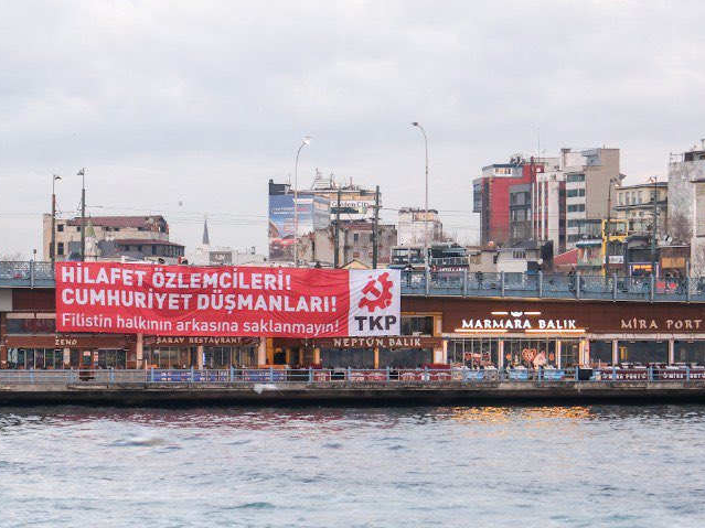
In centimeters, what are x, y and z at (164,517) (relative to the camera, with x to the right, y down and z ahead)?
(-588, 798, 4723)

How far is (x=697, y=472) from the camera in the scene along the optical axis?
202 feet

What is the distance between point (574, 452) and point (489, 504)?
1782cm

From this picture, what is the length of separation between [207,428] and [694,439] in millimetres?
23902

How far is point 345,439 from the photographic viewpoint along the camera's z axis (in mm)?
71832

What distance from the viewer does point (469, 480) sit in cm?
5715

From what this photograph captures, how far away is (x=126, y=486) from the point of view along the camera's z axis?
176ft

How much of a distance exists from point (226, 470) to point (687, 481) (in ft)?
57.5

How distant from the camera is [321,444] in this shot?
6923 cm

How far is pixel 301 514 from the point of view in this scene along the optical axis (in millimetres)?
48225

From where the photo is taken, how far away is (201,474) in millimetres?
57159

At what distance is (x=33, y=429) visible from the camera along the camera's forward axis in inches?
2916

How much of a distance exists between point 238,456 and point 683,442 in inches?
898

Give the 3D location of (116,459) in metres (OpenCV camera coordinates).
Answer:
(-9.71, 8.05, 61.83)

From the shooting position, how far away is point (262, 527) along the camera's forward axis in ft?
150

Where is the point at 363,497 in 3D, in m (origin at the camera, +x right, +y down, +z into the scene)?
(0.38, 8.00, 51.91)

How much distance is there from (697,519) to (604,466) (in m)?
13.6
